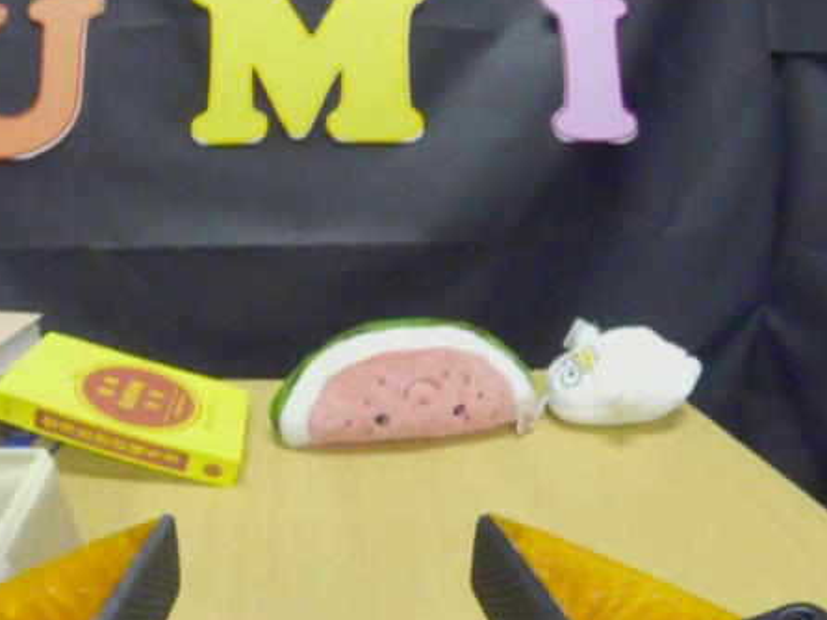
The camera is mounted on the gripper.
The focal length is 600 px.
[request] Suppose a calibration error shifted a marker from the small white plush seen at (x=618, y=375) to the yellow book. In which direction is the shift, left or right?
[reply] left
[request] Suppose a light puff of air blows the small white plush seen at (x=618, y=375) slightly toward the camera's left. Do the small white plush seen at (x=618, y=375) and the yellow book end up closer together or further apart?
[reply] closer together
